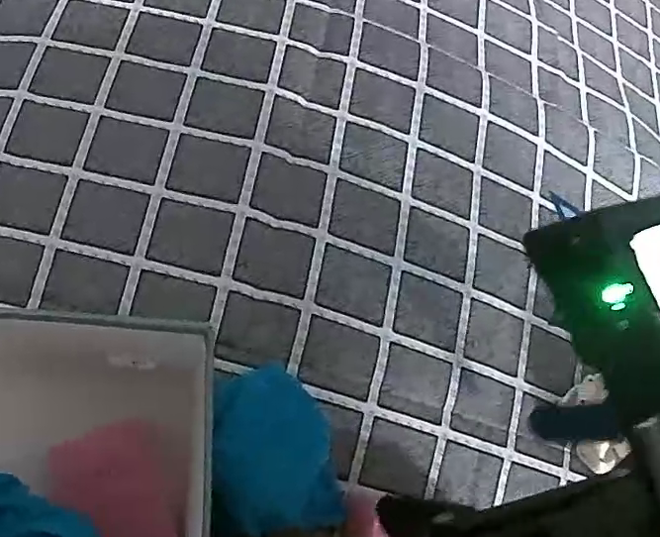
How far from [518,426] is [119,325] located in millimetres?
229

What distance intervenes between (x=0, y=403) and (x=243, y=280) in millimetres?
128

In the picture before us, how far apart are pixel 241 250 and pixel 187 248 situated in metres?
0.026

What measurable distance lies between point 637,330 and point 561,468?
0.755 ft

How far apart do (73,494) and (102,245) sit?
120 millimetres

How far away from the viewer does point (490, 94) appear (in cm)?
37.7

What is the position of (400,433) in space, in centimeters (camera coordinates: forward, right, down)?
(29.5, 3.7, 7.9)

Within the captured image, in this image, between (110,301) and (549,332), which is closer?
(110,301)

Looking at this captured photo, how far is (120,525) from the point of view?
0.223 meters

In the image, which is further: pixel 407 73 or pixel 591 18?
pixel 591 18

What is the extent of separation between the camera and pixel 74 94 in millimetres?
299

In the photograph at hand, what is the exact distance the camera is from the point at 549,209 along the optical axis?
14.54 inches

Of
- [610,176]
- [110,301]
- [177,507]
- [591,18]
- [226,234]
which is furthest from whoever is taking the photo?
[591,18]

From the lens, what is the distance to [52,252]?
27.0 cm

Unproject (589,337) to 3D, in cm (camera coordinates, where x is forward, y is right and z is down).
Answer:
(13.1, 6.0, 1.2)

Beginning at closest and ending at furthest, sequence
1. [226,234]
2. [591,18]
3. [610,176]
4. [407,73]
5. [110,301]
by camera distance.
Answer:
[110,301]
[226,234]
[407,73]
[610,176]
[591,18]

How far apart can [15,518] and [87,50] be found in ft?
0.832

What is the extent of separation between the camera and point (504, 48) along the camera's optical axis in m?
0.403

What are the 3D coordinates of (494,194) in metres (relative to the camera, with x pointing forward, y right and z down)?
(0.357, 0.099, -0.048)

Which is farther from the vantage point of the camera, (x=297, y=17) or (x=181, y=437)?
(x=297, y=17)

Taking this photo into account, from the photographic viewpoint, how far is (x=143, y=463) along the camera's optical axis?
0.234 metres

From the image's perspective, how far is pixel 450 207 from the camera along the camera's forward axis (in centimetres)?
34.3

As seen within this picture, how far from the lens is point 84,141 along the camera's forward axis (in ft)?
0.959
